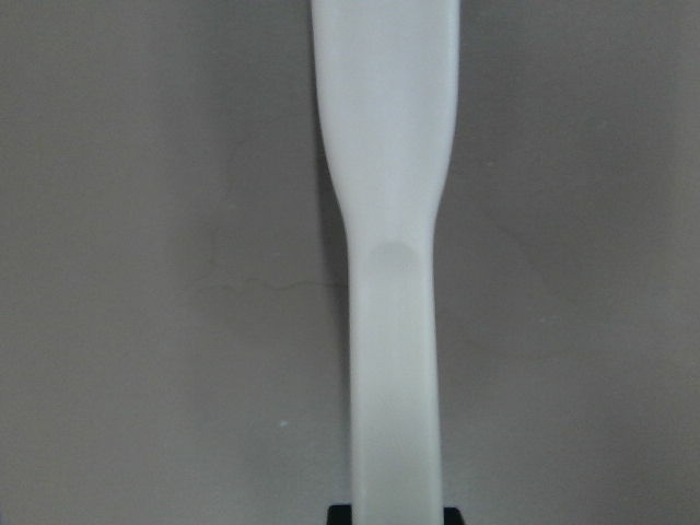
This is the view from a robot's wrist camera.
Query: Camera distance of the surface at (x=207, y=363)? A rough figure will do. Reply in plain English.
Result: From the viewpoint of this photo, the surface at (x=207, y=363) is 0.23 metres away.
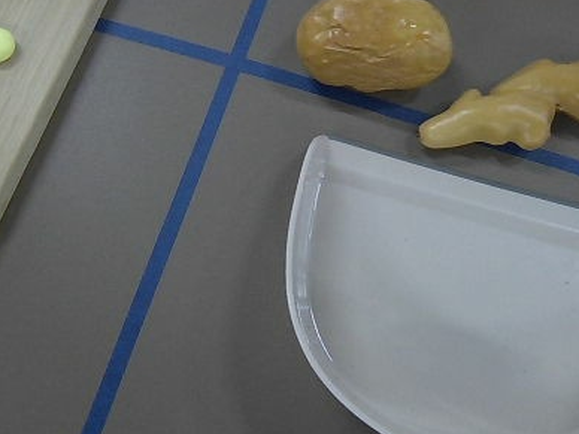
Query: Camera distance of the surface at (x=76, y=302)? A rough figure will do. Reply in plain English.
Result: From the viewpoint of this photo, the surface at (x=76, y=302) is 0.40 metres away.
